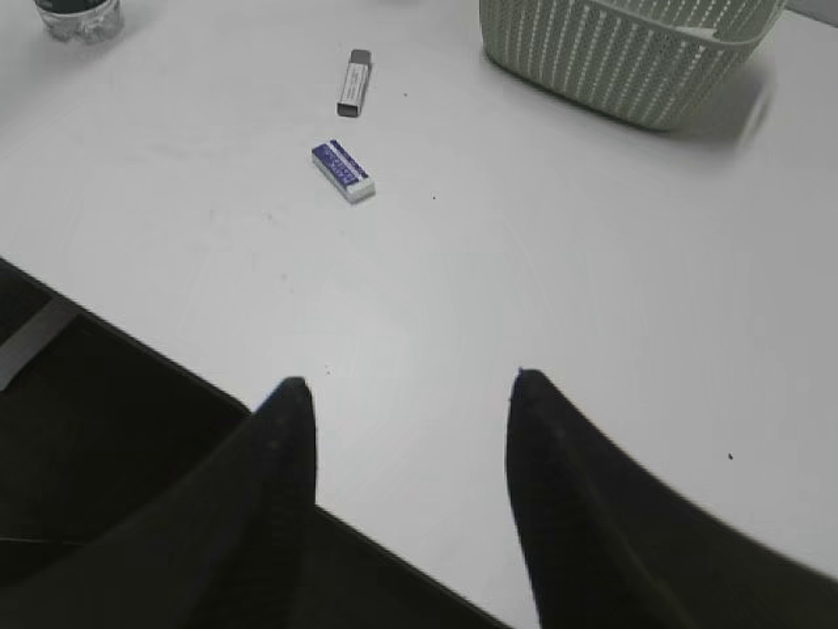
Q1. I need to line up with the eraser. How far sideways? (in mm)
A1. 41 mm left.

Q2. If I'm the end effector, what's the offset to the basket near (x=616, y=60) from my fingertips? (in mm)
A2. 143 mm right, 34 mm up, 358 mm forward.

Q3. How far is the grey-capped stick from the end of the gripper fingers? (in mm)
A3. 398 mm.

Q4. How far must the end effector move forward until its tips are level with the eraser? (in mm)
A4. 319 mm.

